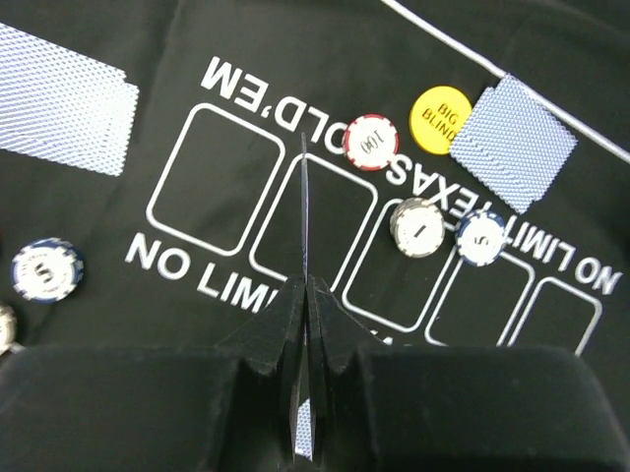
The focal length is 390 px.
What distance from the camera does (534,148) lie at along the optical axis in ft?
1.025

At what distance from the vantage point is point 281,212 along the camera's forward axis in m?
0.288

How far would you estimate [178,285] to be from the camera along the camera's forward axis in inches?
11.10

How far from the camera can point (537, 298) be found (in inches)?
13.16

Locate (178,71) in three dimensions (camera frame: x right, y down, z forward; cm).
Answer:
(-9.2, -11.2, 26.4)

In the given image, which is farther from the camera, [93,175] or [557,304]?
[557,304]

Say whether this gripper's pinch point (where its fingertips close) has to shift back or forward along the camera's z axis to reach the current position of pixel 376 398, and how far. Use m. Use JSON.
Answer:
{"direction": "back", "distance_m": 0.115}

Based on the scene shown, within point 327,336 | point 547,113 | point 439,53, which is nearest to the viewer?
point 327,336

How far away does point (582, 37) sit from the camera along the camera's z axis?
0.311 metres

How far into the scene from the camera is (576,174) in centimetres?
32.5

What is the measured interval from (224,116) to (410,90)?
140mm

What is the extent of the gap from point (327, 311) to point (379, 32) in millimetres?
250

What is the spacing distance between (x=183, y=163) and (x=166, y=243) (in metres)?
0.058

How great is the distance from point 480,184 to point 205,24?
238 millimetres

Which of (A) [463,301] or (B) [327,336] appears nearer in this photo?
(B) [327,336]

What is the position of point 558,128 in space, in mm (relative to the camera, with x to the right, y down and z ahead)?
(202, -88, 315)

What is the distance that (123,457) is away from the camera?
0.028 m

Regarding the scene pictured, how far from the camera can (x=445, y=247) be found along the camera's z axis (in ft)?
1.027

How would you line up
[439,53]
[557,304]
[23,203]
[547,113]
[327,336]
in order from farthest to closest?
[557,304]
[547,113]
[439,53]
[23,203]
[327,336]

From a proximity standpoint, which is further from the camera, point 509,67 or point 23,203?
point 509,67

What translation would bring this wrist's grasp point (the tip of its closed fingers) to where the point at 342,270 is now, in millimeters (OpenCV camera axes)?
(25, 9, 152)

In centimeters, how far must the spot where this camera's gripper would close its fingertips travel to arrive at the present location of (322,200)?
14.9

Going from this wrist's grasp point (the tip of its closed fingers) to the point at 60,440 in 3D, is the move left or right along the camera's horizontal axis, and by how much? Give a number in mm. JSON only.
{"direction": "left", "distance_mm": 16}

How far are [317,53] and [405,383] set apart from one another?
284 millimetres

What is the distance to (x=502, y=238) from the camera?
0.991 ft

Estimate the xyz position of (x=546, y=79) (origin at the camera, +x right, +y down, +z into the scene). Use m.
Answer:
(0.189, -0.126, 0.309)

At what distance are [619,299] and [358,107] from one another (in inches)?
11.64
